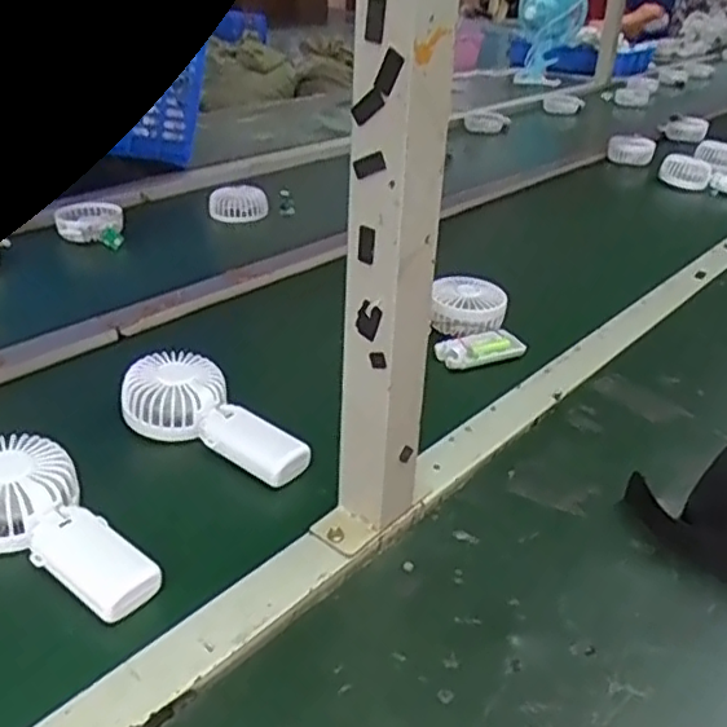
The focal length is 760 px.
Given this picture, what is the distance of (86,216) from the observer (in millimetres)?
1039

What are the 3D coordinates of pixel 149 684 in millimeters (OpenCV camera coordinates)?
(-121, 182, 430)

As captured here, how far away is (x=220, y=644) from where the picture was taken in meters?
0.456

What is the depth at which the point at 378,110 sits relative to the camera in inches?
16.36

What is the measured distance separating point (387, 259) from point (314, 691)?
253mm

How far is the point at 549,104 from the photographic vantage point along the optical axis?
1.923m

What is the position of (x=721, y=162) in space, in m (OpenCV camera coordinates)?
(0.667, -0.375, 1.420)

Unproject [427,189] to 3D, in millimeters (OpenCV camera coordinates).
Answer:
(37, -100, 440)

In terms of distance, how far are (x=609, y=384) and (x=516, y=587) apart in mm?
280

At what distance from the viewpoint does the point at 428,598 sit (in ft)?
1.649

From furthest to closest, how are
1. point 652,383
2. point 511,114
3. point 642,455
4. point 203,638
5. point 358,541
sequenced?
point 511,114 > point 652,383 > point 642,455 > point 358,541 > point 203,638

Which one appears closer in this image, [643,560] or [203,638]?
[203,638]

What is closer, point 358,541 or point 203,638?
point 203,638

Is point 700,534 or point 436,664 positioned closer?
point 436,664

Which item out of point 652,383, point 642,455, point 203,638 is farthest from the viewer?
point 652,383

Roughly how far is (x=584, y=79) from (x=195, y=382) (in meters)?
2.102

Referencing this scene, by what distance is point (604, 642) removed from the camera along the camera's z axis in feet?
1.550

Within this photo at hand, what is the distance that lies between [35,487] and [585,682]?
380mm

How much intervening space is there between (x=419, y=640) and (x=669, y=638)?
156 millimetres

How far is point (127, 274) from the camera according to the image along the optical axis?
1118 millimetres

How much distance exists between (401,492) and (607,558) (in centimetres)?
15.2

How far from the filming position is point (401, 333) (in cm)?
47.1

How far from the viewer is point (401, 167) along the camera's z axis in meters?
0.419
